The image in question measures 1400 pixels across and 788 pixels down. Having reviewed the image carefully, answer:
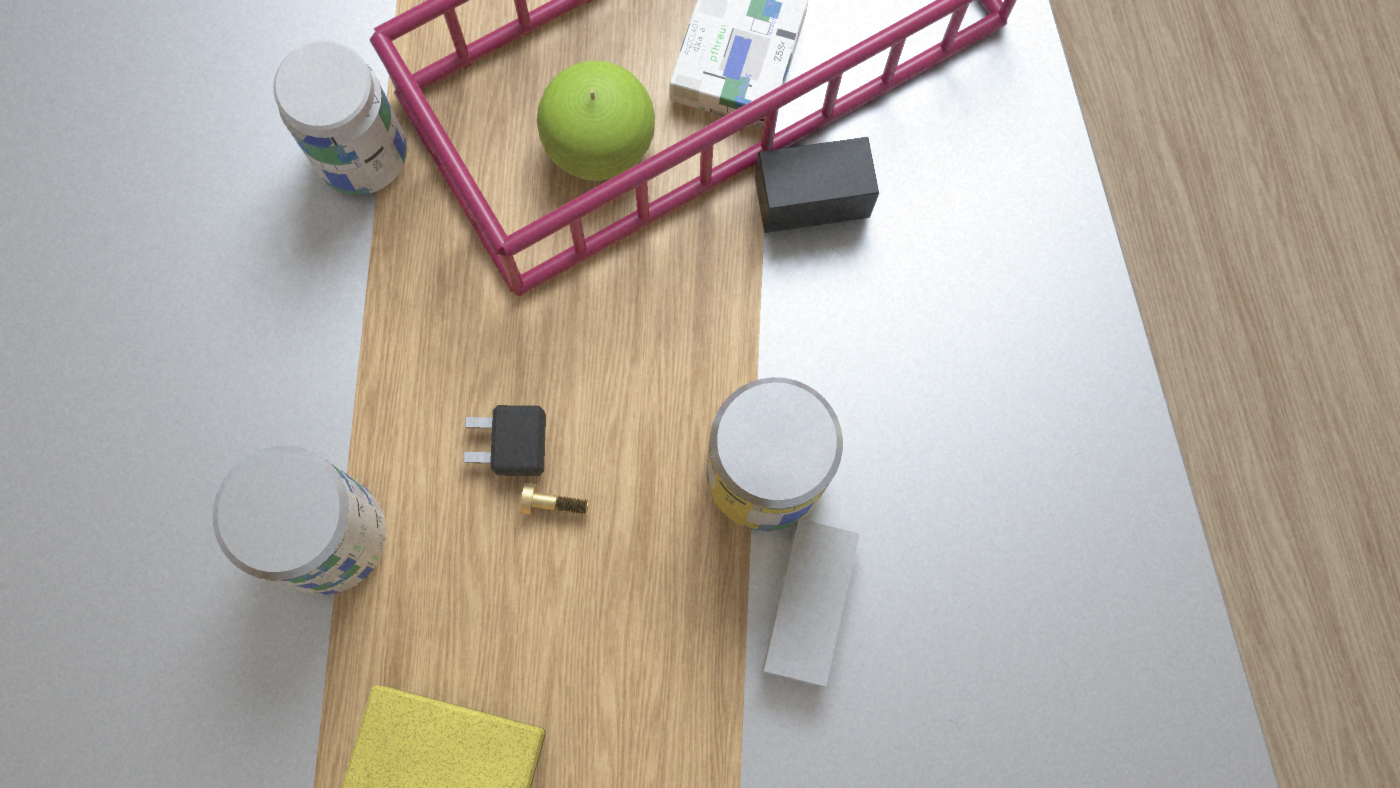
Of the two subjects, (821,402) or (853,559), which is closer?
(821,402)

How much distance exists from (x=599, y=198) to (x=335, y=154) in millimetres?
163

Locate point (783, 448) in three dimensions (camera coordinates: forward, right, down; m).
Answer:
(0.783, 0.046, 0.030)

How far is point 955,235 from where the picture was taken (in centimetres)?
92.7

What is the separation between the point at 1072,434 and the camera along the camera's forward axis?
2.951 ft

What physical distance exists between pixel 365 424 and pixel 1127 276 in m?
0.498

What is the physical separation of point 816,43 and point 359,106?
1.025ft

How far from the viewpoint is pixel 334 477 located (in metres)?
0.777

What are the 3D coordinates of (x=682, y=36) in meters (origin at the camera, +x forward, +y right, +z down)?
(0.954, -0.012, -0.240)

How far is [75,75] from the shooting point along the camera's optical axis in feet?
3.092

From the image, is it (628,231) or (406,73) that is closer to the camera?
(406,73)

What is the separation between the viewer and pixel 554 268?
2.968 ft

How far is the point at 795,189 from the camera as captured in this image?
0.883 meters

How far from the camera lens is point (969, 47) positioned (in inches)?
37.63

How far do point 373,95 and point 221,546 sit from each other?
0.276 metres

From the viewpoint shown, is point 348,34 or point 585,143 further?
point 348,34

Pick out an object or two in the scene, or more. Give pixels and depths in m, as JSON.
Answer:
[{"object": "bolt", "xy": [549, 501], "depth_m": 0.871}, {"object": "plug", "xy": [512, 440], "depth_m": 0.872}]

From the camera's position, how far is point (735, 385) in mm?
903
